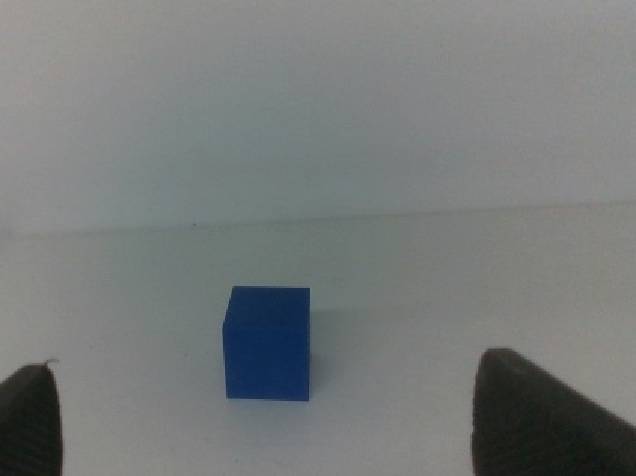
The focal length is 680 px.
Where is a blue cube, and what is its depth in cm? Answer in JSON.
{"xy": [267, 344], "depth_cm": 39.6}
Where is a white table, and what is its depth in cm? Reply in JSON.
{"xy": [516, 285], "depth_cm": 52.0}
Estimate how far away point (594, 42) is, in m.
0.57
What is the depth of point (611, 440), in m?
0.08
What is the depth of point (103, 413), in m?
0.41
